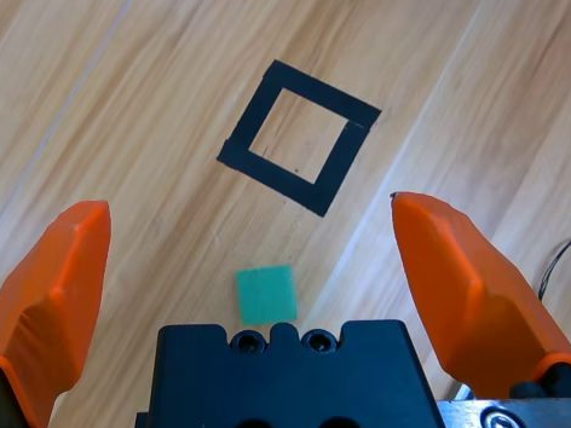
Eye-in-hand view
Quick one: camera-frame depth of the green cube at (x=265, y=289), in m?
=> 0.346 m.
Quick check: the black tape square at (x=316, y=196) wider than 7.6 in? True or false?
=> False.
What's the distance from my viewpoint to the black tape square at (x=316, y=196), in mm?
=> 391 mm.
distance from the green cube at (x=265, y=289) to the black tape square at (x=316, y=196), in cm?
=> 9.3 cm.
